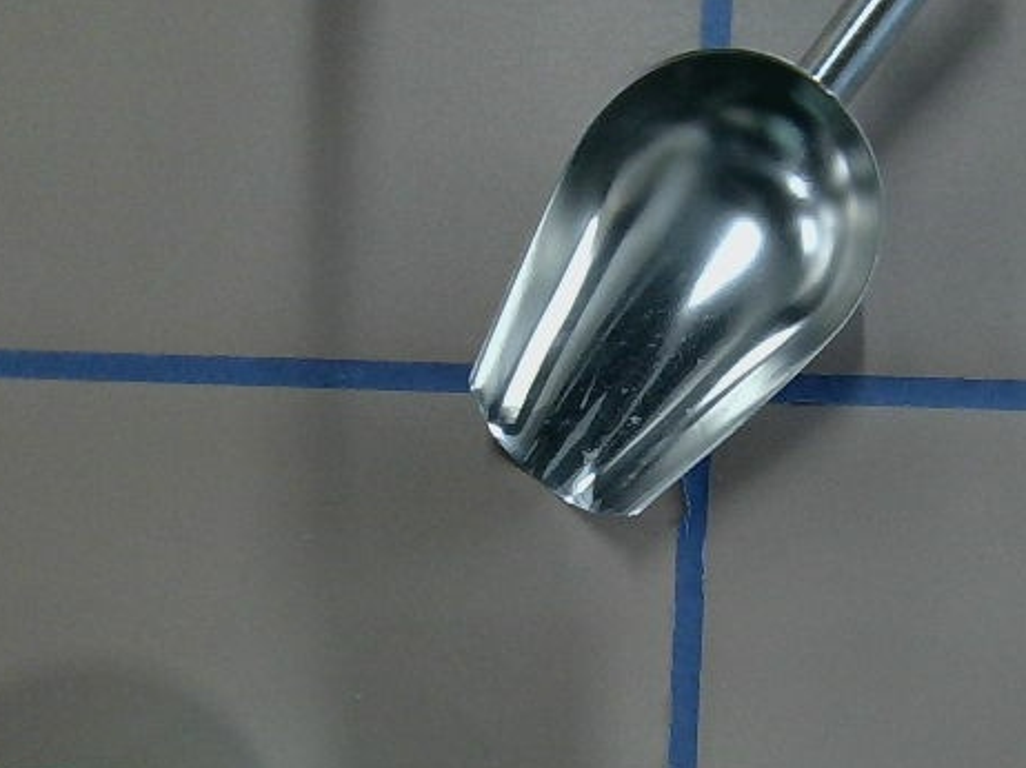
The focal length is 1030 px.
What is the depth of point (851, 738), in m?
0.345
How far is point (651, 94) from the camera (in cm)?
30.7
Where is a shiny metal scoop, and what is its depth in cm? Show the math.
Position in the image: (700, 256)
Edges: (578, 504), (796, 67)
Size in the image = sqrt((796 - 578)^2 + (504 - 67)^2) = 488 px
Actual size: about 14.8 cm
Distance = focal length * actual size / size in the image = 1030 * 14.8 / 488 = 31.2 cm
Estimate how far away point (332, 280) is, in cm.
35.5
